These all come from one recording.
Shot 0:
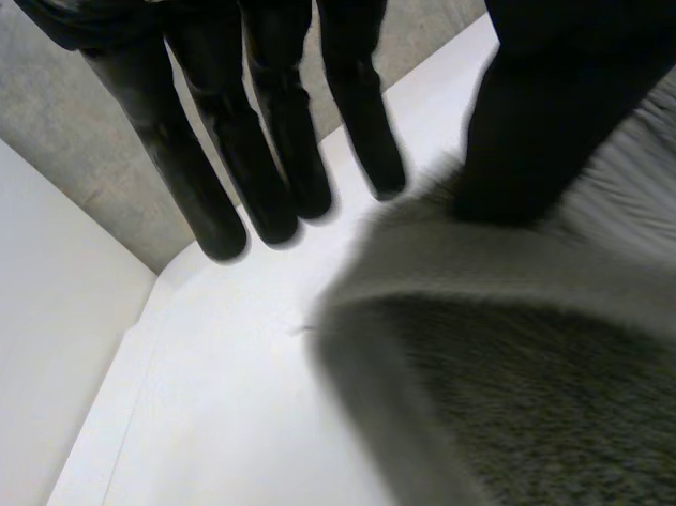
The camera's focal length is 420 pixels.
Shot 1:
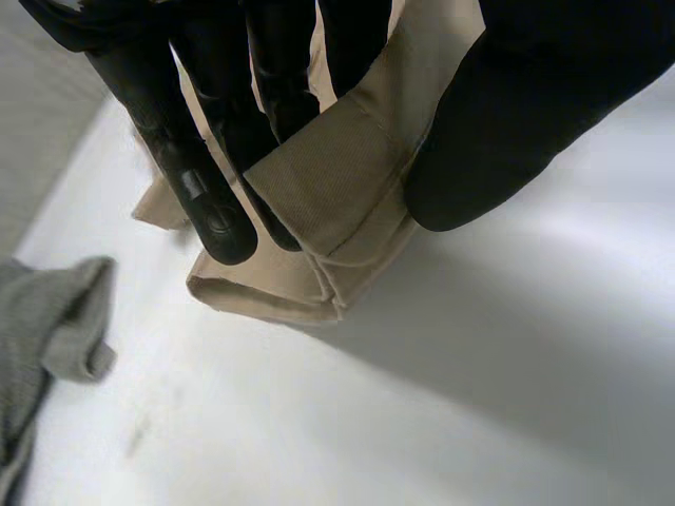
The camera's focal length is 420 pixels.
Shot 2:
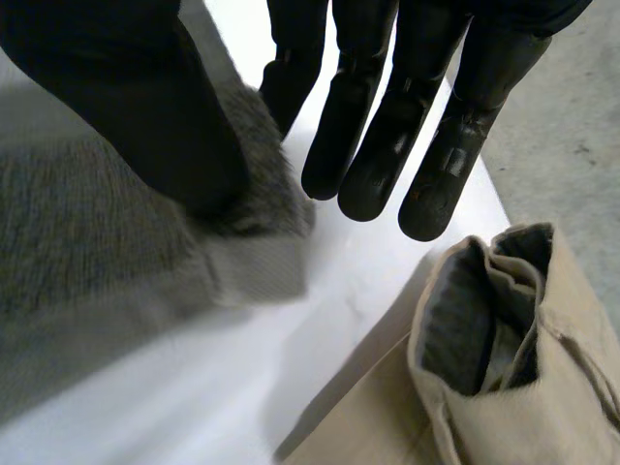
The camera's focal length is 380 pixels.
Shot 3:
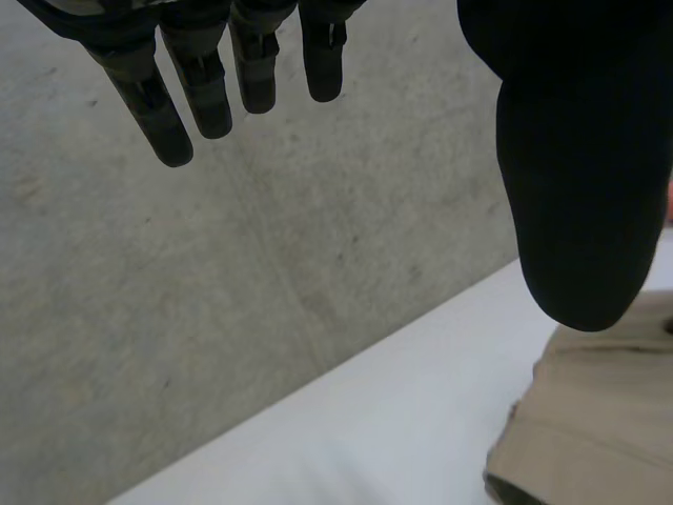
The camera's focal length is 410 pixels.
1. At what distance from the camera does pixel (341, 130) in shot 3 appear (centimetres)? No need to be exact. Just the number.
67
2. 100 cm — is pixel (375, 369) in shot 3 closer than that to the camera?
Yes
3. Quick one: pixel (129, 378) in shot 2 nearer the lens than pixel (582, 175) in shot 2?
Yes
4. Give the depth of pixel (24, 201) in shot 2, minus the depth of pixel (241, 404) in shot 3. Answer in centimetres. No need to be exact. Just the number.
-48
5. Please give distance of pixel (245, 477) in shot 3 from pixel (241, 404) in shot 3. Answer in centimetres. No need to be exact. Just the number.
17
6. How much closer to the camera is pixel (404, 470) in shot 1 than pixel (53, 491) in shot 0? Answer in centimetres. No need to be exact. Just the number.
11
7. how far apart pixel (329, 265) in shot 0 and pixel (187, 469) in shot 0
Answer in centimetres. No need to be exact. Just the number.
15
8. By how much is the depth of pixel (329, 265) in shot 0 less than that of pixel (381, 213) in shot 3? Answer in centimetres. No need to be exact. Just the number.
39
